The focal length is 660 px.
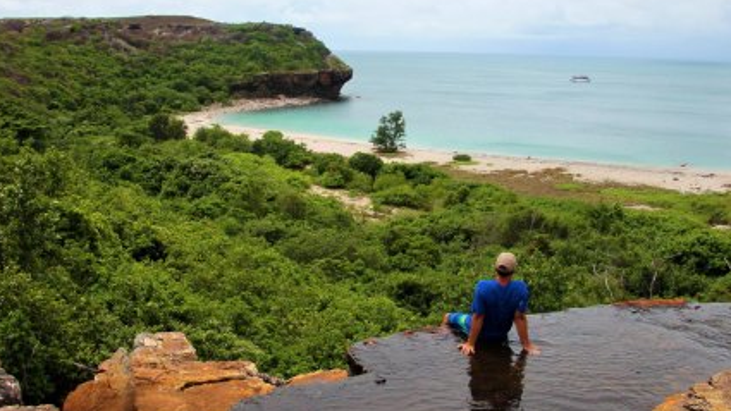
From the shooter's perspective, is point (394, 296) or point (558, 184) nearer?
point (394, 296)

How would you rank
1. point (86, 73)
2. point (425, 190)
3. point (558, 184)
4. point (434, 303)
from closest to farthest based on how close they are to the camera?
point (434, 303), point (425, 190), point (558, 184), point (86, 73)

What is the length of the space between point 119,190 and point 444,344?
63.1 feet

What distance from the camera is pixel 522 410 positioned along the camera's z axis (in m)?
7.43

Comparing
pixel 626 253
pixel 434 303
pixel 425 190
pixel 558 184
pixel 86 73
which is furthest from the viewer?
pixel 86 73

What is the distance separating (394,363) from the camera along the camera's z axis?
8.98 meters

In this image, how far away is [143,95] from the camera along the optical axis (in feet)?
250

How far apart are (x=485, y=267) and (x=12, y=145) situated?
18.6 metres

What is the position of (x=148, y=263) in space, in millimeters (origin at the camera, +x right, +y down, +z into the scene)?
(-5600, 1516, 17389)

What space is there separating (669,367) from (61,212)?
47.0ft

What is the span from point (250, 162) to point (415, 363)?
3299 centimetres

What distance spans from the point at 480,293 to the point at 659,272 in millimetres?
12889

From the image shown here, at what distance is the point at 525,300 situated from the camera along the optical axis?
9059 millimetres

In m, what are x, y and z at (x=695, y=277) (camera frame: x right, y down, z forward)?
(10.05, 2.20, 19.89)

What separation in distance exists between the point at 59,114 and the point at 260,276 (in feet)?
132

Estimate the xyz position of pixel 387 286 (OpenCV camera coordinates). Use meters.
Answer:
(0.65, 2.31, 18.98)

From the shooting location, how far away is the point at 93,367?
32.6ft

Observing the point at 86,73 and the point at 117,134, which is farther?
the point at 86,73

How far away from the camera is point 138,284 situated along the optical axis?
14.0m

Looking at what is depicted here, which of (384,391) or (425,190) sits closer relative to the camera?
(384,391)

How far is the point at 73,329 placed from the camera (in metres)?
10.3

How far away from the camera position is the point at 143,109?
71.3 meters

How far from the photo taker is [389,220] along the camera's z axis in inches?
1187
